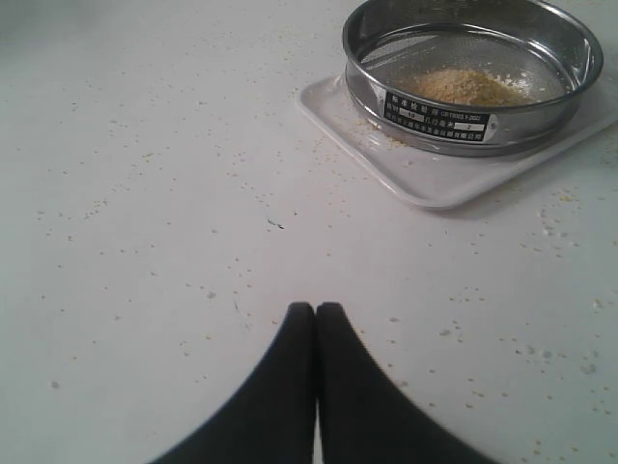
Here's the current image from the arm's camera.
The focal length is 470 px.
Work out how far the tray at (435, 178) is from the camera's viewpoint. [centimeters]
roughly 34.4 cm
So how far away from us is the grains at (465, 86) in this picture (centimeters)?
roughly 37.6 cm
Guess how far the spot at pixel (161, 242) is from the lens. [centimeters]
roughly 31.0 cm
